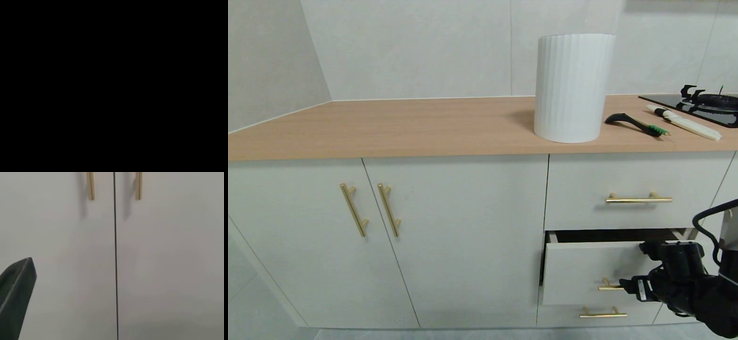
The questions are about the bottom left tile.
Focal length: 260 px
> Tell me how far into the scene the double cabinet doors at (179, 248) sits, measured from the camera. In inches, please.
19.5in
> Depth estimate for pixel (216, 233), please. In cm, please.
47.8cm
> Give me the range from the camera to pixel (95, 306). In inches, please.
22.6in
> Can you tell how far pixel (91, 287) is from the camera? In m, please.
0.543m
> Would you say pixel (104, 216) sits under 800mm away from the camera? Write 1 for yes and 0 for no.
1
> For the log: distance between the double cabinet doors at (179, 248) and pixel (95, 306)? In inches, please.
8.6in
